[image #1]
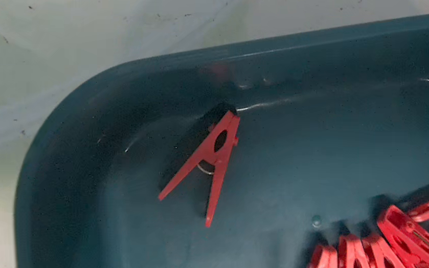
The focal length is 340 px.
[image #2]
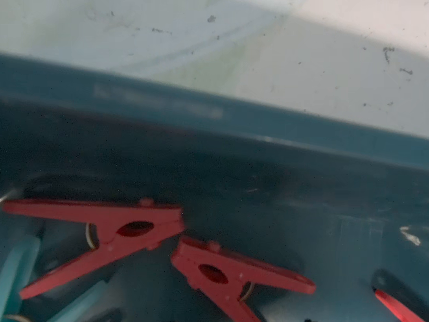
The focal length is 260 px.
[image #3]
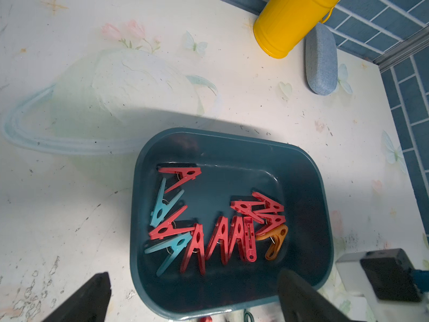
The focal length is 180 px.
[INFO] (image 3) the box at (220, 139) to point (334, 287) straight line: 31 cm
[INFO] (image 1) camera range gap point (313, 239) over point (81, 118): 6 cm
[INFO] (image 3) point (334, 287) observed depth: 32 cm
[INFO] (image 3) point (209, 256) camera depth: 22 cm
